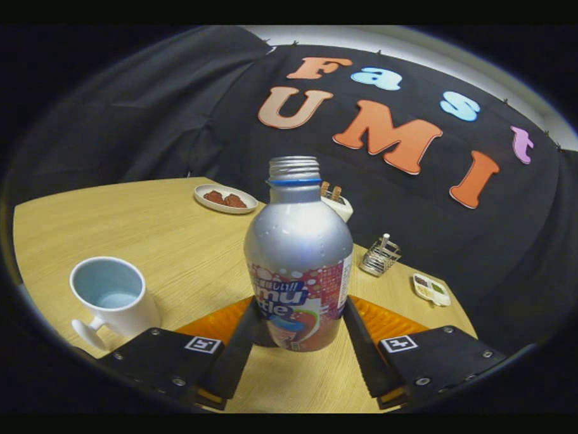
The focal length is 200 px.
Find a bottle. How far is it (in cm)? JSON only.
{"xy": [298, 249], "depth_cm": 10.3}
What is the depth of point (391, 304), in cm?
43.7
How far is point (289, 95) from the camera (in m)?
0.763
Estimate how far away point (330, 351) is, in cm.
25.1
